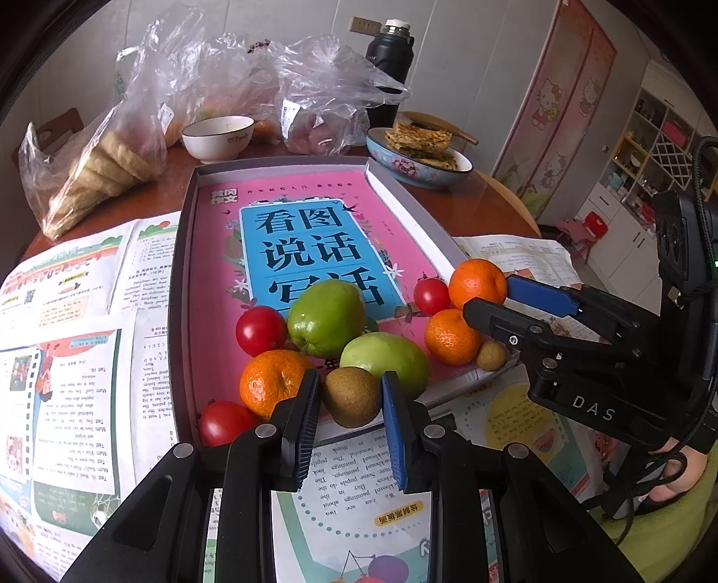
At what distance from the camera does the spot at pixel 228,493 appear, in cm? Roughly 5.2 cm
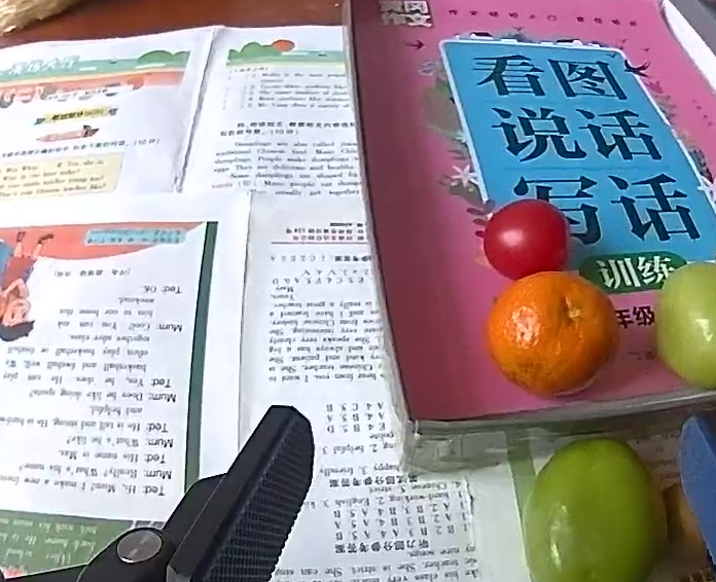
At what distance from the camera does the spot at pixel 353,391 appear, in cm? Roughly 22.2 cm
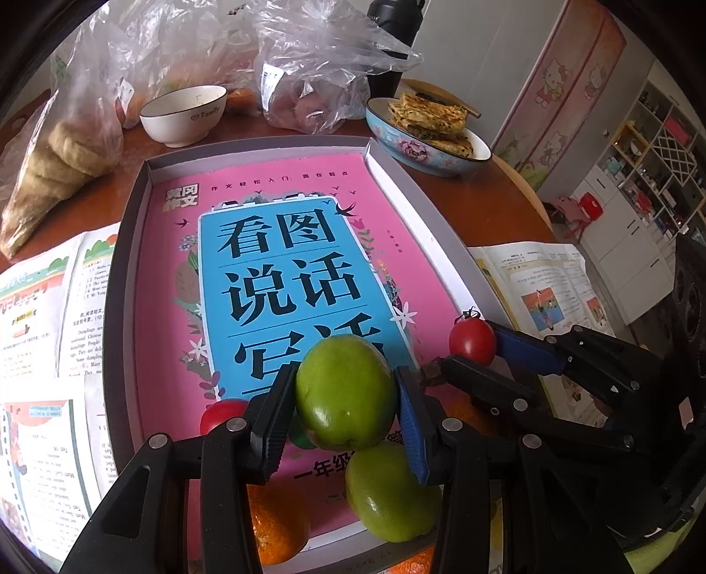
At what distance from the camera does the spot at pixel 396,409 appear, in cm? Roughly 10.6 cm
